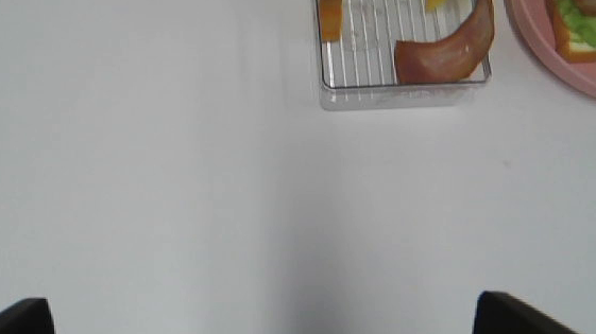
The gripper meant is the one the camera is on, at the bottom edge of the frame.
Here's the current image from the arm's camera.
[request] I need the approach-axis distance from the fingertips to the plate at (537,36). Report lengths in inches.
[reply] 14.2 in along the approach axis.
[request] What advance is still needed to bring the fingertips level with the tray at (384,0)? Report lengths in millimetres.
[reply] About 407 mm.
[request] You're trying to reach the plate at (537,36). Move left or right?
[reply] Right, that's it.
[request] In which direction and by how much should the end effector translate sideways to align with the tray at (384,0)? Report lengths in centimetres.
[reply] About 11.6 cm to the right.
